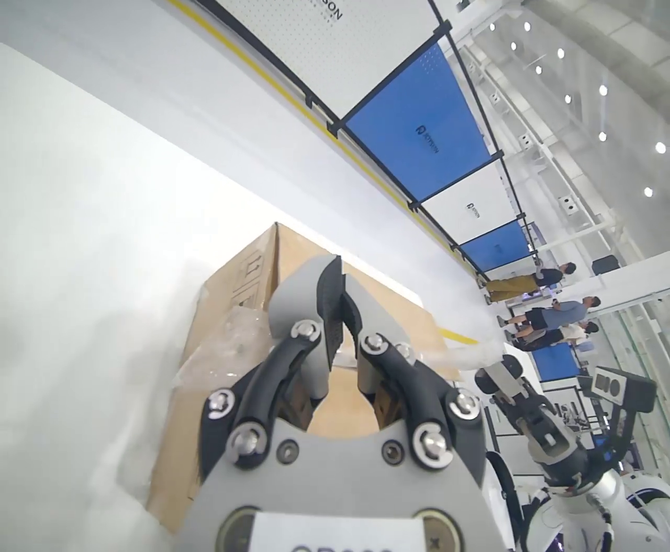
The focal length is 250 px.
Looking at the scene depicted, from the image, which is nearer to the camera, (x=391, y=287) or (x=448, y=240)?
(x=391, y=287)

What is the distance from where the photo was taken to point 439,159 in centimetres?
261.9

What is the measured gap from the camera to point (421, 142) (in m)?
2.442

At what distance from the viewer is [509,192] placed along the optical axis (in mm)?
3065

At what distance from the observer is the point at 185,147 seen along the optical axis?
1003 millimetres

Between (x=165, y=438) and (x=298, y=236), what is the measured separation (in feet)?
0.753

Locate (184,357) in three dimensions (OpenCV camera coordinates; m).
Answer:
(-0.172, 0.089, 0.266)

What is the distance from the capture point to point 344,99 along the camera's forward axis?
2037 millimetres

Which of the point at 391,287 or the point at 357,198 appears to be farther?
the point at 357,198

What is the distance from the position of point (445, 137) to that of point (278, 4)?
68.54 inches

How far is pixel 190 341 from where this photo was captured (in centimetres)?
27.1

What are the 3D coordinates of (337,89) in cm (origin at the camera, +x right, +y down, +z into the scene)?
(-4.1, -151.0, 196.6)

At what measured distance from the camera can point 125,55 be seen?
36.13 inches

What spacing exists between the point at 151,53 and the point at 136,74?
205 mm

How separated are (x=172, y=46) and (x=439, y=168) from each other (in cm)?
247.4

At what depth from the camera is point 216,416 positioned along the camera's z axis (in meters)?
0.070

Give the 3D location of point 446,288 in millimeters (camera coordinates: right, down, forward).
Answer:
(1303, 163, 3105)

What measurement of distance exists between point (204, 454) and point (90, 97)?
0.451 metres

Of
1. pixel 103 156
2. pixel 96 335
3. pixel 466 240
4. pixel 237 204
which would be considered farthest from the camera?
pixel 466 240

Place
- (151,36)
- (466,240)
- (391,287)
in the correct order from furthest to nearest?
1. (466,240)
2. (151,36)
3. (391,287)

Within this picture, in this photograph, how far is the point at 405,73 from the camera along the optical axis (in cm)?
189.6

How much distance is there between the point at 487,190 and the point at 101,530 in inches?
144.49

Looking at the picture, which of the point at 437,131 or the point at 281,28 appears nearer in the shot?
the point at 281,28
